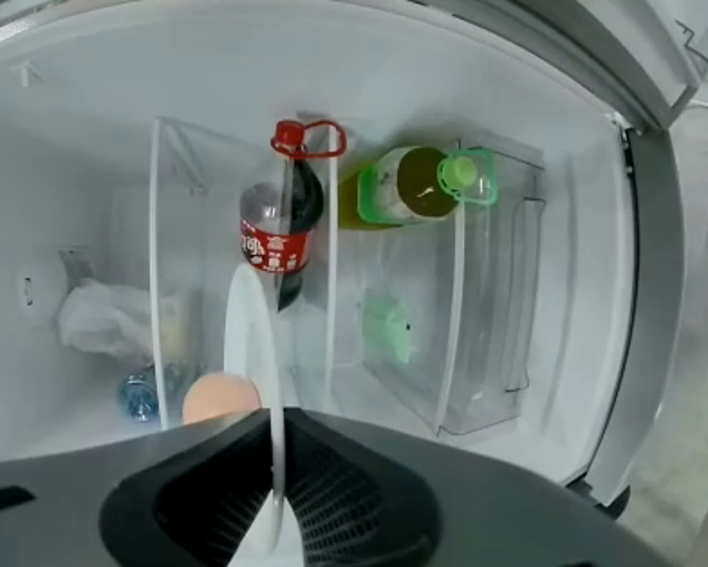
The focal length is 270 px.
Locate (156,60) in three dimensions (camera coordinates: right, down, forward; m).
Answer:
(-0.142, -0.181, 0.141)

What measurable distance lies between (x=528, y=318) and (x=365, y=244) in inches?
13.33

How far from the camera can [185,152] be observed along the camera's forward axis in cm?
31.6

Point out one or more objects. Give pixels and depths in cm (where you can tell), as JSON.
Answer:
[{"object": "egg", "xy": [221, 399], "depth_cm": 12.2}, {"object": "plate", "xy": [251, 342]}]

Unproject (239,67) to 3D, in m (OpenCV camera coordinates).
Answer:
(-0.085, -0.183, 0.179)

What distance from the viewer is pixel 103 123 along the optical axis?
0.650ft

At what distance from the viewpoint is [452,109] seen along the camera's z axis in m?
0.27

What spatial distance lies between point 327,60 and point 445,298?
0.54 m

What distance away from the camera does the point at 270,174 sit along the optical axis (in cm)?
32.2

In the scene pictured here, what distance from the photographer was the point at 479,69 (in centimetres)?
20.1

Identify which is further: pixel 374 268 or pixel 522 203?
pixel 374 268

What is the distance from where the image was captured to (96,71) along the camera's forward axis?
12.4cm

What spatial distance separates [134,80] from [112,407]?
447 millimetres

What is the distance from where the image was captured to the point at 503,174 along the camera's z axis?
0.35m

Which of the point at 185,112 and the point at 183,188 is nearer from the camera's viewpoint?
the point at 185,112

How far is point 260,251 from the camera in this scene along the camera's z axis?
328mm

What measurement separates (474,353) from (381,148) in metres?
0.31
